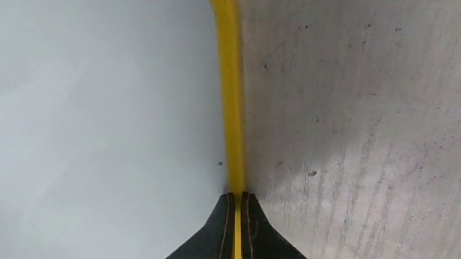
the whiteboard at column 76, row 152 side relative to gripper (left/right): Left.
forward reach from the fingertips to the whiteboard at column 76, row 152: 2.4 cm.
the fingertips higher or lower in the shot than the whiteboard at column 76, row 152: Lower.
